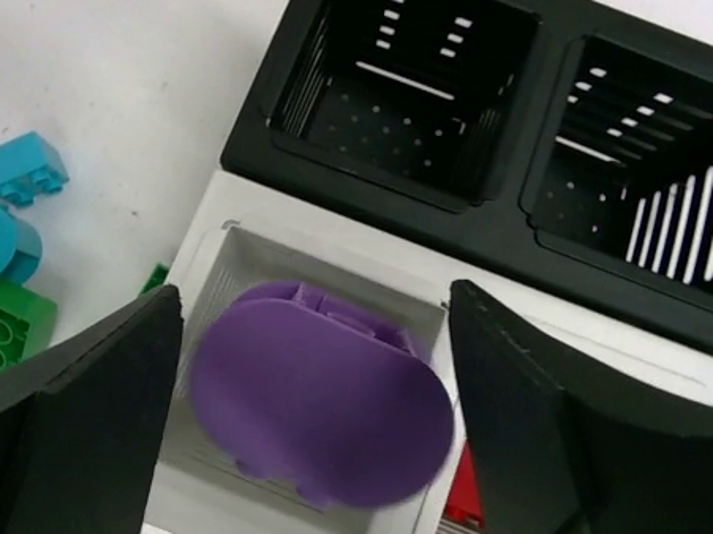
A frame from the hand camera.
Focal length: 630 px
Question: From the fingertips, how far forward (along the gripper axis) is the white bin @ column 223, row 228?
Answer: 1.8 inches

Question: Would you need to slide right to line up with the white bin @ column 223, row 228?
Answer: no

